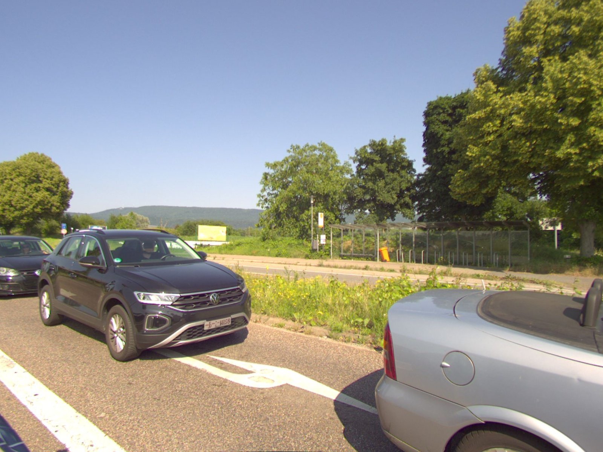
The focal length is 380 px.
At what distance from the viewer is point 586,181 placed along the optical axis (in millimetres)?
16355

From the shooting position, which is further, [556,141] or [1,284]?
[556,141]

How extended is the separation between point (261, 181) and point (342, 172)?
8382mm

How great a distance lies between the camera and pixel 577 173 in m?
15.9

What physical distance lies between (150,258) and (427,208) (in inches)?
1213

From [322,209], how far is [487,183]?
14.3 m

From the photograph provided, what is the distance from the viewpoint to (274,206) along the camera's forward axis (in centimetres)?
3578

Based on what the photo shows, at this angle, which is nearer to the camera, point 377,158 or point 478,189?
point 478,189

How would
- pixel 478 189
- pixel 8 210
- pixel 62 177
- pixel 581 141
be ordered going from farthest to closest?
pixel 62 177 > pixel 8 210 > pixel 478 189 > pixel 581 141

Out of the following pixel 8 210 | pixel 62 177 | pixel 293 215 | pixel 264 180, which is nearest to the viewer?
pixel 293 215

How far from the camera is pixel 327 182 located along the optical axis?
3409 centimetres

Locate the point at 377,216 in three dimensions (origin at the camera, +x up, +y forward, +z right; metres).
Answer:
(0.83, 32.23, 6.41)

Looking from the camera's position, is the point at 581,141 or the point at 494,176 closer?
the point at 581,141

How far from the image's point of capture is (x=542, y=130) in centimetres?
1733

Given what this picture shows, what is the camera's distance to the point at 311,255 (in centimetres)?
2783

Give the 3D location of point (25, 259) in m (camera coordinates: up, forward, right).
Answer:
(-0.79, 8.89, -6.74)

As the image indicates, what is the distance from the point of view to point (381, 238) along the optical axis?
31.8 meters

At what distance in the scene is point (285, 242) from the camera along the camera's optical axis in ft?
110

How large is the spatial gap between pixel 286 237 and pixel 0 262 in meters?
26.6

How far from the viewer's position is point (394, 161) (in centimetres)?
3280

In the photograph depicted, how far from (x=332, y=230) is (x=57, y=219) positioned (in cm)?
6135

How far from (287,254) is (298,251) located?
108 centimetres

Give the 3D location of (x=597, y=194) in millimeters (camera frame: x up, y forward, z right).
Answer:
(1526, 19145, 14531)
